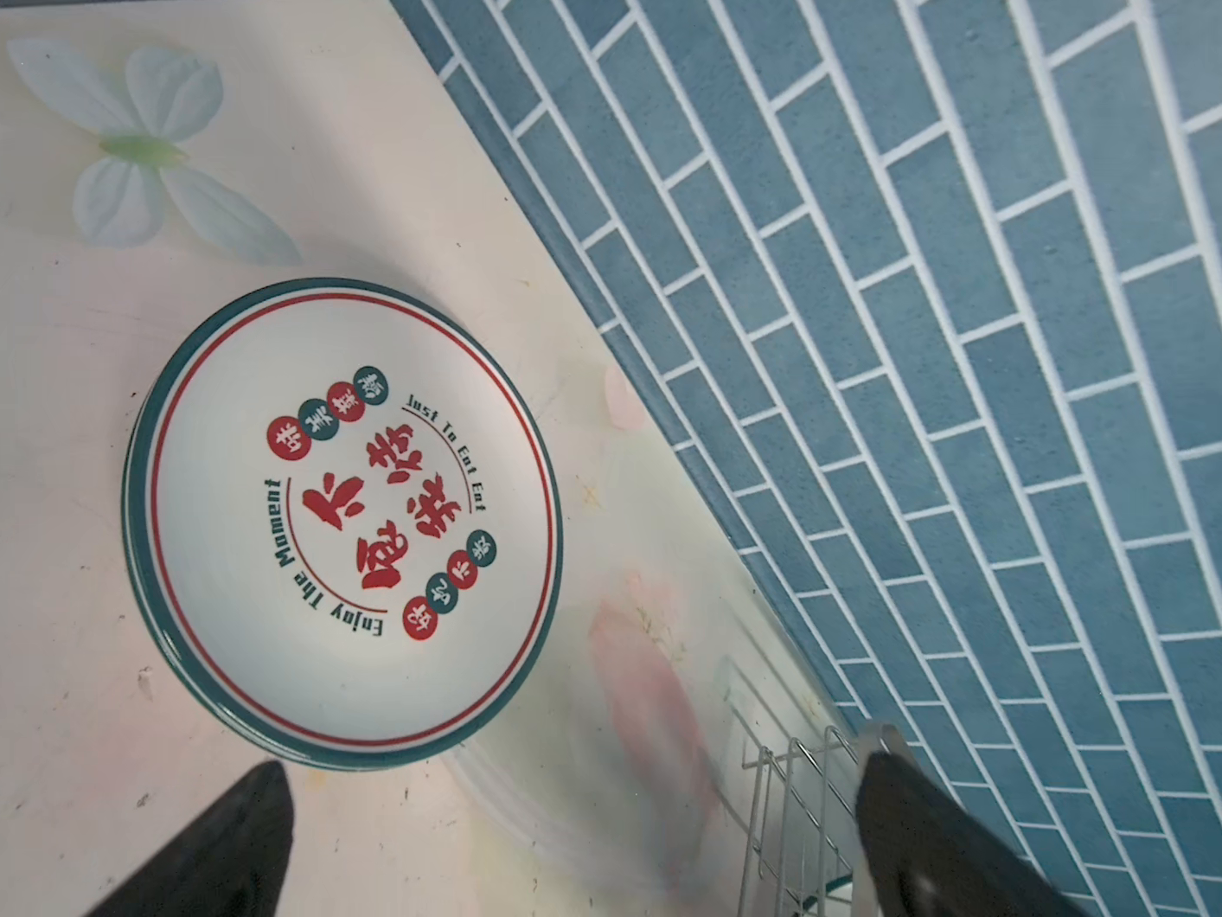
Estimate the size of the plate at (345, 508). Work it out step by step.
True size ≈ 20.0 cm
Opposite edges: (342, 279), (342, 768)
Size in pixels = 768 − 279 = 489 px
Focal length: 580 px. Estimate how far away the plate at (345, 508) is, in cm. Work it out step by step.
Distance from the camera = focal length × true size / size in pixels = 580 × 20.0 / 489 = 23.7 cm
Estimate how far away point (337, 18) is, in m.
0.361
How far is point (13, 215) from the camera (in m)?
0.212
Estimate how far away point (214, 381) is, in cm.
23.2
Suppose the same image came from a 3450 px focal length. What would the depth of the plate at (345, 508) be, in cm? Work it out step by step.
Distance from the camera = focal length × true size / size in pixels = 3450 × 20.0 / 489 = 141.1 cm
